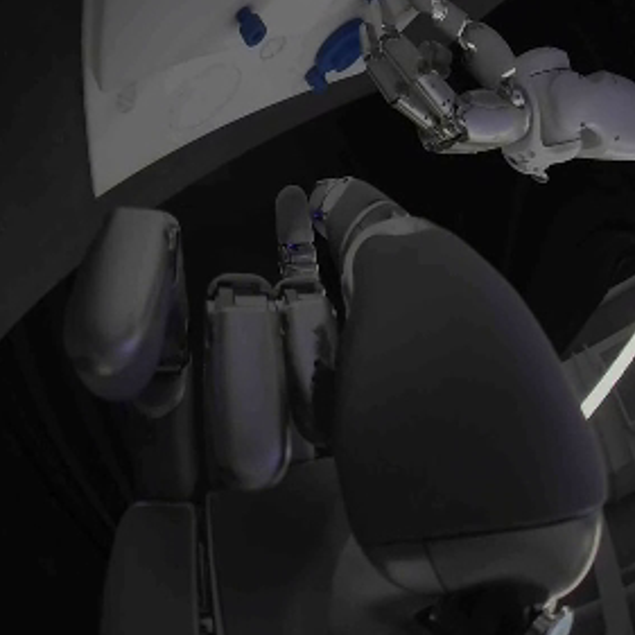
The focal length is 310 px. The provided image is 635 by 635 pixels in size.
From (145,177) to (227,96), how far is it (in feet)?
0.285

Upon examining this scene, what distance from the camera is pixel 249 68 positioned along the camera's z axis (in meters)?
0.188

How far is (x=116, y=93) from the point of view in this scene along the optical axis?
0.115 metres

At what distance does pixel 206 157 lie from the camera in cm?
28.7

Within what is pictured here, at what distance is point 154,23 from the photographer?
8.5 cm

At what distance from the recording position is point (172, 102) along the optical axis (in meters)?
0.159

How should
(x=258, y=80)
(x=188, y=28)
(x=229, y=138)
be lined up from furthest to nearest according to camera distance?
(x=229, y=138)
(x=258, y=80)
(x=188, y=28)

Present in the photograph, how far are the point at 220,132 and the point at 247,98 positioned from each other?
4.5 centimetres

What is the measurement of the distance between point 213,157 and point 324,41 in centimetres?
15.0

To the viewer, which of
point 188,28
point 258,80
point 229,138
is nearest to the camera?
point 188,28

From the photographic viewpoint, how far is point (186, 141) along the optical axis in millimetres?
214

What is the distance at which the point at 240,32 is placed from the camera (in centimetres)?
12.0

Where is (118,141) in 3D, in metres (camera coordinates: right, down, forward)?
(-0.119, -0.078, 0.146)

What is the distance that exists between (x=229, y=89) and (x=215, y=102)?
0.042ft

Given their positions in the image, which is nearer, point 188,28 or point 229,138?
point 188,28

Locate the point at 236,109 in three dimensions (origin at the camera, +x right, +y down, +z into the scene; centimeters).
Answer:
(-7.4, -14.0, 23.2)

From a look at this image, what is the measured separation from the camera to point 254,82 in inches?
8.34

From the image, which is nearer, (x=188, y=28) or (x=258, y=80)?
(x=188, y=28)

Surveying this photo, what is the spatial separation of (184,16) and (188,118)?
0.337 ft

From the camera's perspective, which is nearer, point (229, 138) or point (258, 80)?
point (258, 80)

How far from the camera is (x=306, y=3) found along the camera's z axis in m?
0.146

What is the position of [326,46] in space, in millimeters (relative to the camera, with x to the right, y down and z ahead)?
(3, -194, 229)

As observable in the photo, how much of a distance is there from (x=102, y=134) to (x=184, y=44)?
0.063 meters
